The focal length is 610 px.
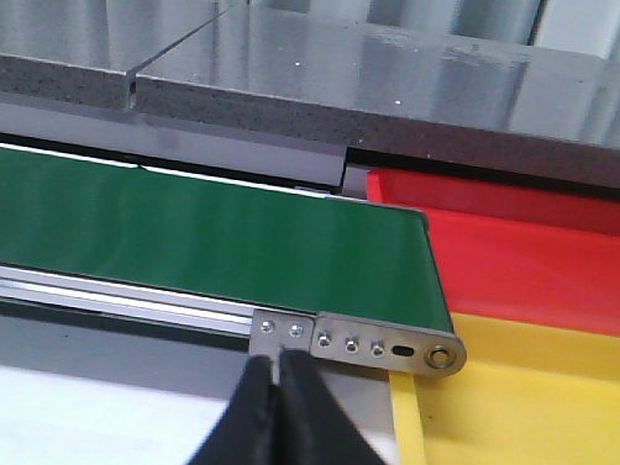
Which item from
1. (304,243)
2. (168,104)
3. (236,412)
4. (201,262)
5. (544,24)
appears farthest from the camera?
(544,24)

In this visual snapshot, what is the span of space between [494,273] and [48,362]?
1.190ft

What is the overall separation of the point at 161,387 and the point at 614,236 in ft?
1.612

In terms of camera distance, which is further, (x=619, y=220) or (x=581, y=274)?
(x=619, y=220)

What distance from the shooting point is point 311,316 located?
12.81 inches

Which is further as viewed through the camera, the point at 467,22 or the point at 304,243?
the point at 467,22

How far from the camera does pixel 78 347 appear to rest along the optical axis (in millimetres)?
371

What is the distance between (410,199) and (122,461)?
0.413 metres

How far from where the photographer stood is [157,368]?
36.7 centimetres

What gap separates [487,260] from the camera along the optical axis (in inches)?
21.79

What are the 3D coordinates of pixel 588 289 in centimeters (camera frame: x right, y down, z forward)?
(23.3, 4.8, 53.1)

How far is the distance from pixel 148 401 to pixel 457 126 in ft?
1.283

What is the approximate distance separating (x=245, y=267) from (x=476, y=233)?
0.315 metres

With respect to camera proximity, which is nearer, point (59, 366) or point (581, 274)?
point (59, 366)

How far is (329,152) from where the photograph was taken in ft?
2.065

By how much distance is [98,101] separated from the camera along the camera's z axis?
0.602 metres

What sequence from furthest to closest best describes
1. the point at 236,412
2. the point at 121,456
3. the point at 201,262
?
1. the point at 201,262
2. the point at 121,456
3. the point at 236,412

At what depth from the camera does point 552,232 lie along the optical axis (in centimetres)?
62.5

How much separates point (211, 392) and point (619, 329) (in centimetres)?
27.4

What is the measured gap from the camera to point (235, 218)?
40.6 cm

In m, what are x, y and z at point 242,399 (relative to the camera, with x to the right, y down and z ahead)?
(-0.010, 0.026, 0.093)

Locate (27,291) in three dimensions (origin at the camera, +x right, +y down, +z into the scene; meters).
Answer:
(-0.153, 0.032, 0.323)

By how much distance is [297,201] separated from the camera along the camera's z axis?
17.48 inches
